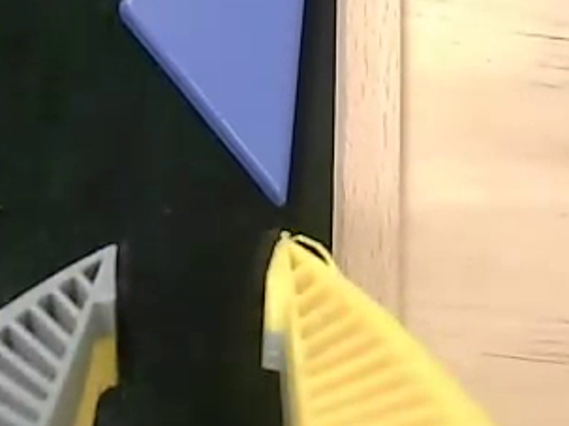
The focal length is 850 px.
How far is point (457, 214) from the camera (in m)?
0.159
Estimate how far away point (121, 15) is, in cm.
16.3
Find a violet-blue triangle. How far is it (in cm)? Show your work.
Position in the image: (237, 30)
Endpoints: (123, 20), (301, 35)
Size in pixels = sqrt((301 - 123)^2 + (35 - 20)^2) = 179 px
Actual size: about 3.3 cm
Depth = focal length * actual size / size in pixels = 850 * 3.3 / 179 = 15.7 cm
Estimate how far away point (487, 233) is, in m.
0.158
